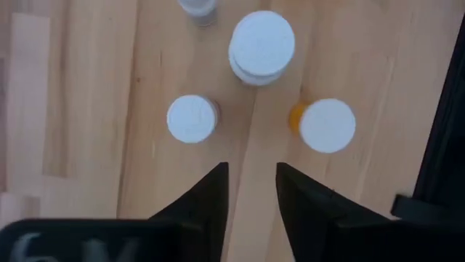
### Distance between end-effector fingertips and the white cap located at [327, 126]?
0.121 m

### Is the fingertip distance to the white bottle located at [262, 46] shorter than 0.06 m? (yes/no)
no

